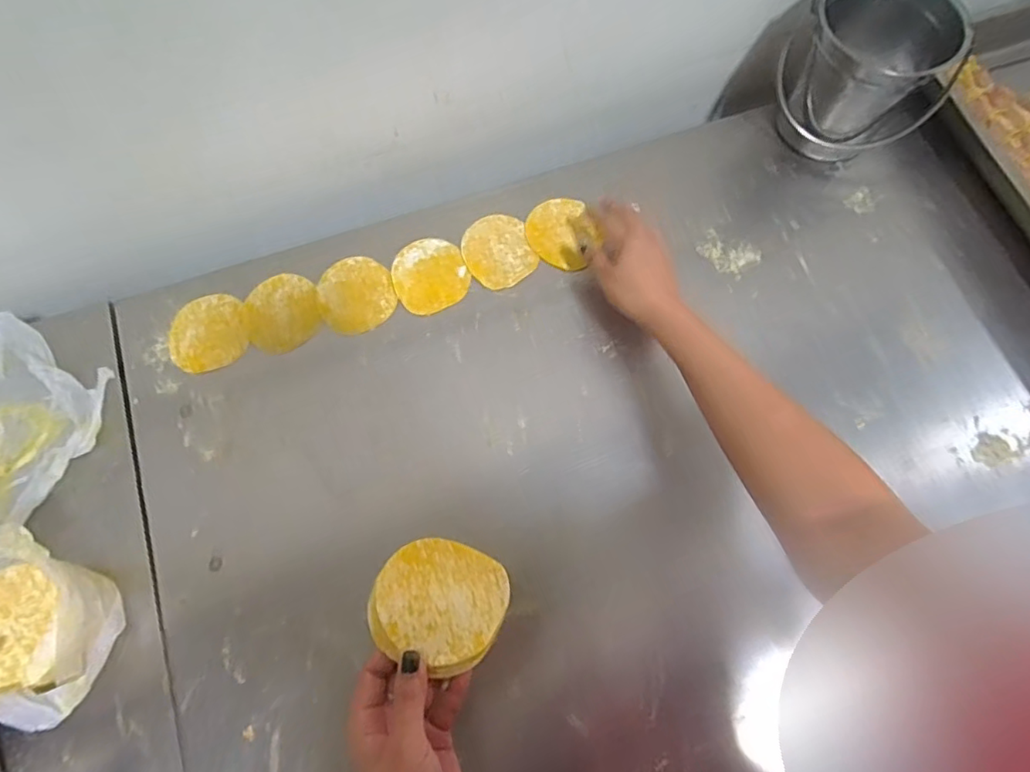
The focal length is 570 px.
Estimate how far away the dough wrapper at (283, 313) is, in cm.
58.0
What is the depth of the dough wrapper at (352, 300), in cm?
58.6
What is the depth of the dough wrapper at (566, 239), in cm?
60.3
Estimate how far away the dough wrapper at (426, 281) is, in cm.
59.3
